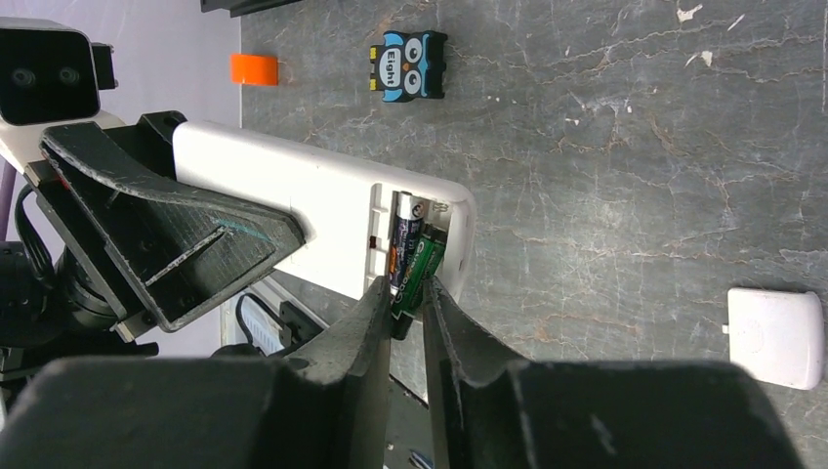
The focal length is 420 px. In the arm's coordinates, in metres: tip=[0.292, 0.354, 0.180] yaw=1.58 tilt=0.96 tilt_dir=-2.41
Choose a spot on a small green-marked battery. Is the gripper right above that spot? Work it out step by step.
Small green-marked battery: pixel (430, 251)
Spot straight below the gripper: (407, 283)
Offset right in the image ≈ 0.007 m
Offset up in the image ≈ 0.012 m
Image right, in the arm's axes = (cos(yaw), sin(yaw)) = (cos(1.58), sin(1.58)) = (-0.009, 1.000)
Image up, in the arm's axes = (-sin(yaw), cos(yaw)) = (-1.000, -0.009)
Move = offset right × image right + offset up × image up = 0.007 × (-0.009, 1.000) + 0.012 × (-1.000, -0.009) = (-0.012, 0.007) m
Goal = tip + move = (0.292, 0.354) + (-0.012, 0.007) = (0.280, 0.361) m
Length of the move = √((-0.012)² + 0.007²) = 0.014 m
Lined up (within 0.02 m)? 0.014 < 0.02, so yes
